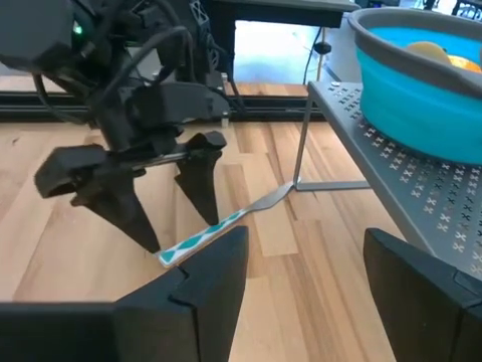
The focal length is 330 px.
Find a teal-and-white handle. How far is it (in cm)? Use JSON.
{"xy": [170, 256], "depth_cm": 34.2}
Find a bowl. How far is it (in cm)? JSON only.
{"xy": [462, 115], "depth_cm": 21.8}
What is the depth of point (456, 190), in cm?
23.5
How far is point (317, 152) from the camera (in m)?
0.544
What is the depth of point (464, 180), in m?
0.247
